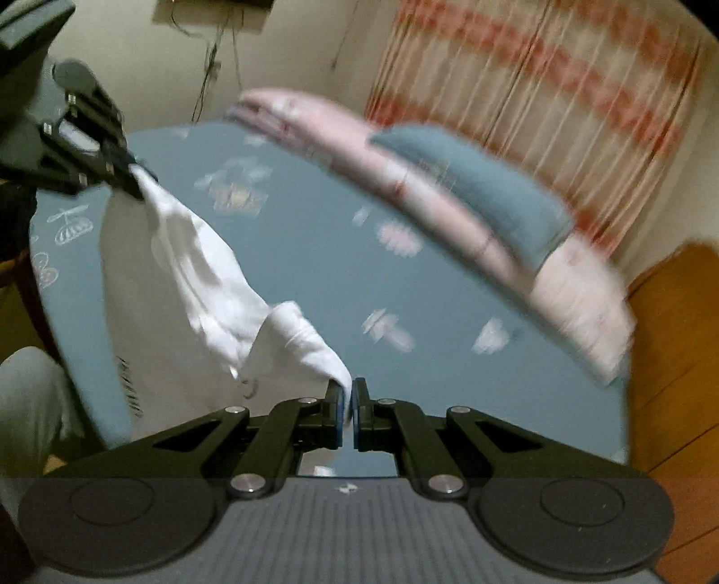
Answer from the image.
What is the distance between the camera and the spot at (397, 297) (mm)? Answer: Approximately 769 millimeters.
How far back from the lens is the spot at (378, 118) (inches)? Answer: Somewhere near 99.5 inches.
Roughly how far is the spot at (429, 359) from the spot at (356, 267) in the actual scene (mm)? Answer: Roughly 288 millimeters in a straight line.
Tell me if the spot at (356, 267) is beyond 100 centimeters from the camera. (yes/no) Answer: no
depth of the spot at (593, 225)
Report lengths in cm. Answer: 185.5 centimeters, roughly.
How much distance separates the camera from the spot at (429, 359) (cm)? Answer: That's 65.3 centimeters.
